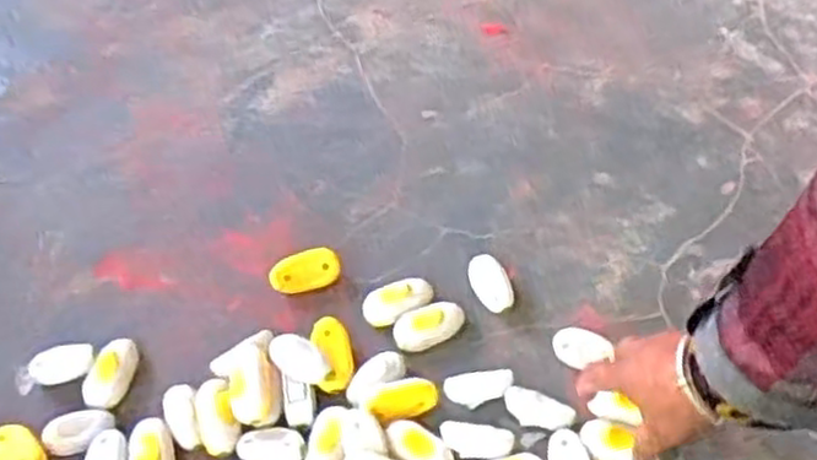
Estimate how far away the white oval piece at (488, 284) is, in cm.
74.8
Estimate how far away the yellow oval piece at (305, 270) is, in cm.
76.4
